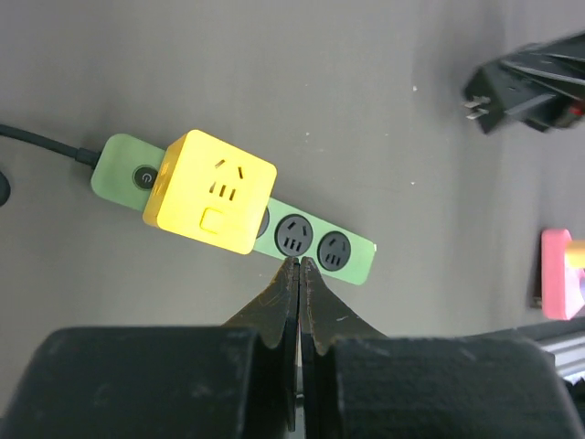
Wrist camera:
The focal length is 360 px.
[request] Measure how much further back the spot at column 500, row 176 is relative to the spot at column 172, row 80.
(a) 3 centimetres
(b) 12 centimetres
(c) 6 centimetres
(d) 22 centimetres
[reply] d
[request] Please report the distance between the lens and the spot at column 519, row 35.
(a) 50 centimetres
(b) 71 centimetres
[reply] a
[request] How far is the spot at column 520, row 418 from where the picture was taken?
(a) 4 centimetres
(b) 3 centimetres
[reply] b
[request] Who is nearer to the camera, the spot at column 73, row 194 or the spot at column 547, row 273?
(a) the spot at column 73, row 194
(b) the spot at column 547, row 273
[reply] a
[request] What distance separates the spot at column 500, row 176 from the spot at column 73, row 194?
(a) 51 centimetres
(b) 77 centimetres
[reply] a
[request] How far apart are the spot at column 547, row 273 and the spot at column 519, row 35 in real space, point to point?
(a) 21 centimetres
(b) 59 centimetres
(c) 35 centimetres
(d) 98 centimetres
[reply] c
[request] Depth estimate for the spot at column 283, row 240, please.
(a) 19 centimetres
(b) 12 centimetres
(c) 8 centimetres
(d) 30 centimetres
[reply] d
